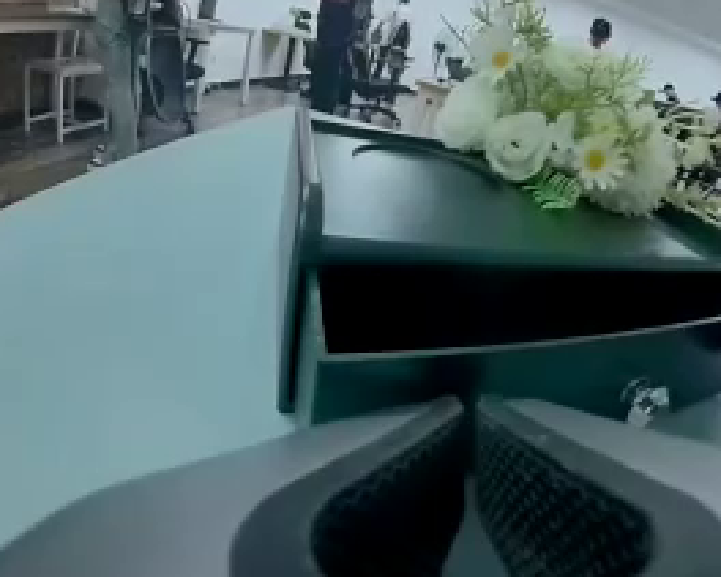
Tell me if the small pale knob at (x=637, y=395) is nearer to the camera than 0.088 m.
No.
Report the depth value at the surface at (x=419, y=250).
12.6 cm.
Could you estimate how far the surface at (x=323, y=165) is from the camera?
16.8 cm.
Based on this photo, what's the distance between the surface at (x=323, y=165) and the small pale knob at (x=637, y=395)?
15.2 cm.
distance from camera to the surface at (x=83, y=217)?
23.6 cm.
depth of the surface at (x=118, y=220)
24.2 cm.
